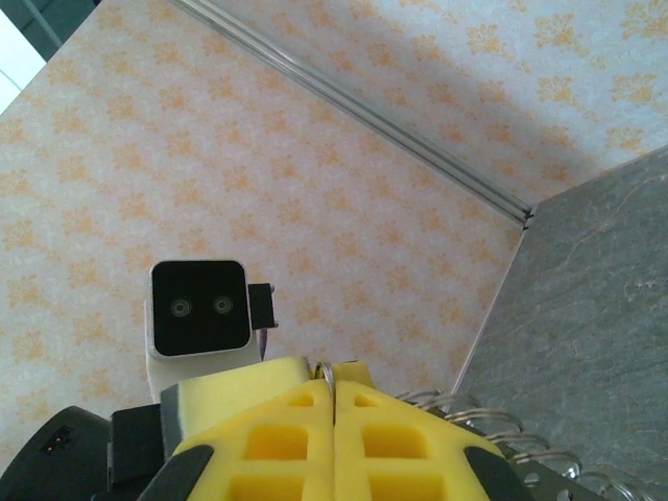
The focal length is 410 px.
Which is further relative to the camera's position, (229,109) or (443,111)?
(229,109)

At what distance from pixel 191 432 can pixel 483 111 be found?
2.297ft

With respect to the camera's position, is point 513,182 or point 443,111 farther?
point 513,182

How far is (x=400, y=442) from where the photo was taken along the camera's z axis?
7.2 centimetres

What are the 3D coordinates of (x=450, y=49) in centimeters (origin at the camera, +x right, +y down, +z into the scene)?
(16.8, -29.6, 60.7)

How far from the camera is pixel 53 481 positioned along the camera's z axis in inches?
7.22

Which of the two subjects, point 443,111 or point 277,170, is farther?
point 277,170

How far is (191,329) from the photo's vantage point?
17.3cm

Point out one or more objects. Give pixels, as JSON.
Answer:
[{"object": "keyring", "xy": [482, 423]}]

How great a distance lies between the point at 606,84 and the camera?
52.4 centimetres

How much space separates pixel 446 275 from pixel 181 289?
0.709 metres

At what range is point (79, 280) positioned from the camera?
69.5cm

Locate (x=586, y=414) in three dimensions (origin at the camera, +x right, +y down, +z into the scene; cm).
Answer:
(26.3, 17.8, 42.9)

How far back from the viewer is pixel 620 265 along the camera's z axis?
1.651 ft

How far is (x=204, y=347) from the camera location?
6.83 inches

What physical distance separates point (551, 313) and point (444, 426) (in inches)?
22.85

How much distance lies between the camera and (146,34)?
2.580 ft

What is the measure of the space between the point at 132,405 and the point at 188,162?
438mm
